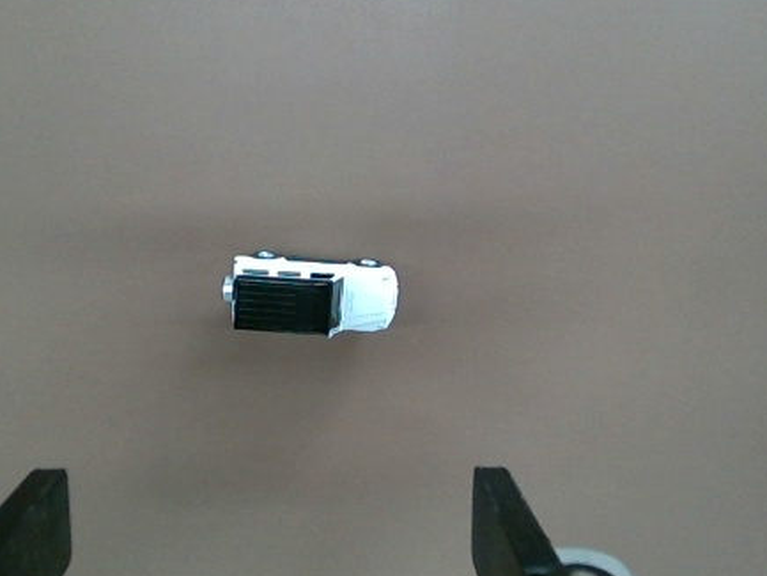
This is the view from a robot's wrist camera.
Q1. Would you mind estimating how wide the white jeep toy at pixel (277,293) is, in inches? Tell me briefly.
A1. The estimated width of the white jeep toy at pixel (277,293) is 2.2 inches.

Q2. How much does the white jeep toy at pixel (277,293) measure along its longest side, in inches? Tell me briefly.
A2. The estimated length of the white jeep toy at pixel (277,293) is 5.1 inches.

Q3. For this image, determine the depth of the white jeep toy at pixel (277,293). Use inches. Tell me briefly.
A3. The depth of the white jeep toy at pixel (277,293) is 19.5 inches.

